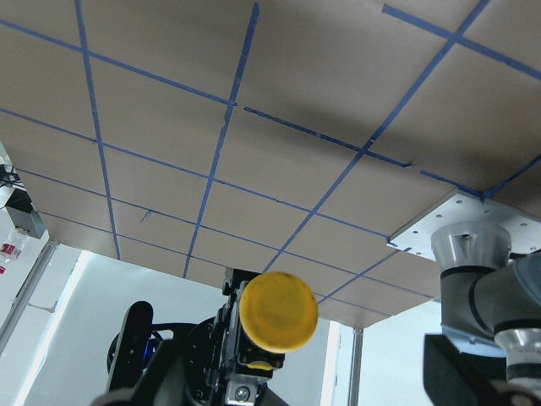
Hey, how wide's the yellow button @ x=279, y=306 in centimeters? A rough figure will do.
It's about 4 cm across.

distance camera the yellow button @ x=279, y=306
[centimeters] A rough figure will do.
Roughly 18 cm from the viewpoint.

